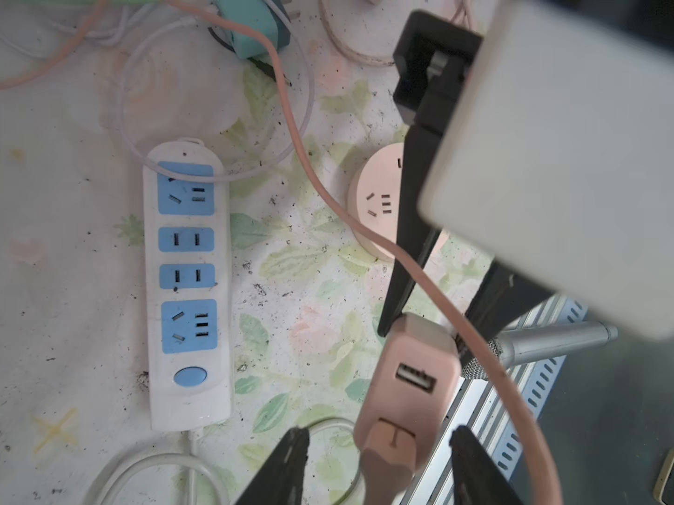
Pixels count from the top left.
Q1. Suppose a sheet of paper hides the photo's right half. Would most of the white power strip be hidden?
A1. No

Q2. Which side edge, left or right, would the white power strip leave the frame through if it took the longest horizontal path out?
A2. Right

